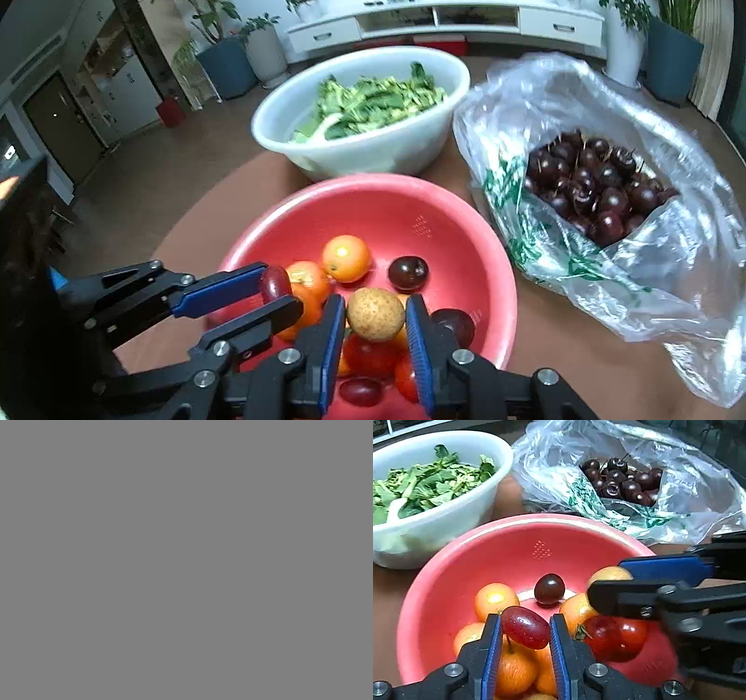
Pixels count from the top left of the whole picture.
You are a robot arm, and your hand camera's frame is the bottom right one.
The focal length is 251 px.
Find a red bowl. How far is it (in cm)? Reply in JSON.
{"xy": [468, 558], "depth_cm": 19.6}
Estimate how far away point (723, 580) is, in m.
0.211
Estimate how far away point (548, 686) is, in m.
0.144
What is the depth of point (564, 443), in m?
0.269
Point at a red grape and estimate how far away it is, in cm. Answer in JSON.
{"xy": [525, 627], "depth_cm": 11.6}
